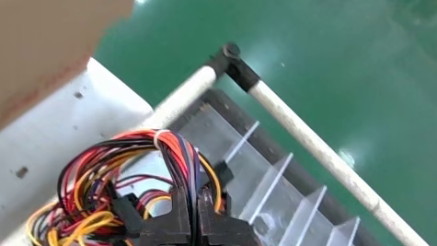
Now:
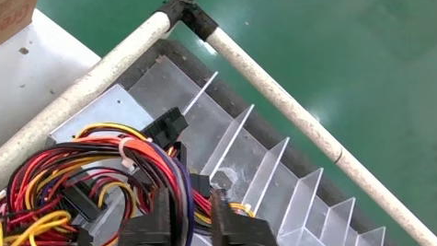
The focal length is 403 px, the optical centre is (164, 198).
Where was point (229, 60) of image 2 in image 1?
[270, 111]
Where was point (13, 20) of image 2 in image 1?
[71, 69]
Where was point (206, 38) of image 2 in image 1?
[248, 89]
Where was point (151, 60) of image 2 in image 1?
[195, 108]
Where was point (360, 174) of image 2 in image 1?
[397, 225]
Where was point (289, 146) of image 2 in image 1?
[326, 194]
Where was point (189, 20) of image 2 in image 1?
[233, 73]
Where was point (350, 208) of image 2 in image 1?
out of view
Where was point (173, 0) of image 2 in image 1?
[219, 55]
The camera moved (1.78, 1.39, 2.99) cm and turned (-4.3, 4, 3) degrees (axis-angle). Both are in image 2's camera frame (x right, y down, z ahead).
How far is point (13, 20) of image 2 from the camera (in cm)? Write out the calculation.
Match in image 1: (71, 69)
Lens distortion: small
Corrected for the turn = (71, 69) rotated by (4.3, -4, -3) degrees = (30, 38)
Shift in y = 38 - 20 = 18 px
Pixels from centre = 38 - 198 = -160 px
Depth = (focal length * move down - pixels from centre * move ahead) / shift = (403 * 1.39 - (-160) * 2.99) / 18 = (560.17 - (-478.4)) / 18 = 1038.57 / 18 = 57.7 cm
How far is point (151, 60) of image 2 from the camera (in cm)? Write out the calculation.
Match in image 1: (195, 108)
Lens distortion: small
Corrected for the turn = (195, 108) rotated by (4.3, -4, -3) degrees = (162, 75)
Shift in y = 75 - 60 = 15 px
Pixels from centre = 75 - 198 = -123 px
Depth = (focal length * move down - pixels from centre * move ahead) / shift = (403 * 1.39 - (-123) * 2.99) / 15 = (560.17 - (-367.77)) / 15 = 927.94 / 15 = 61.9 cm
